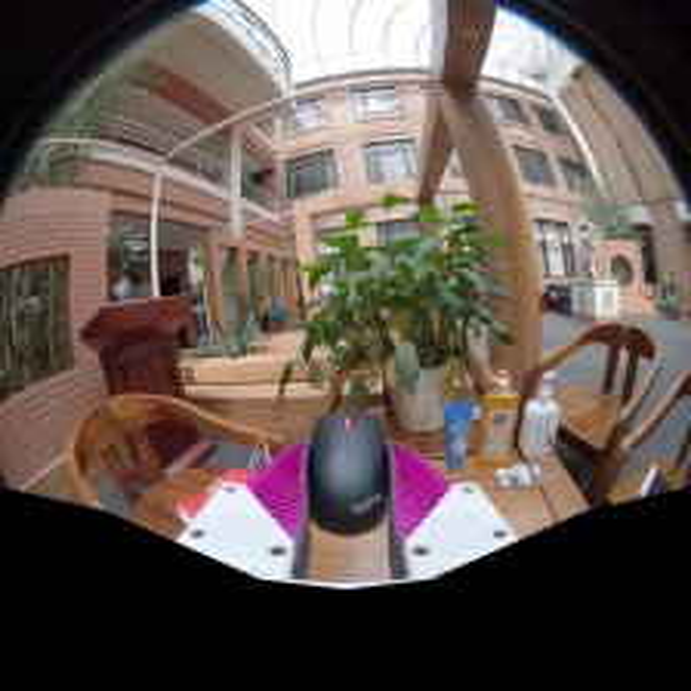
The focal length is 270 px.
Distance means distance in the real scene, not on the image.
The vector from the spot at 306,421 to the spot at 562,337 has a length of 3.9 m.
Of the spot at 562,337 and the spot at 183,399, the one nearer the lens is the spot at 183,399.
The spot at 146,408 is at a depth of 0.8 m.
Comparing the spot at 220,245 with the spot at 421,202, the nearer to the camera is the spot at 421,202.
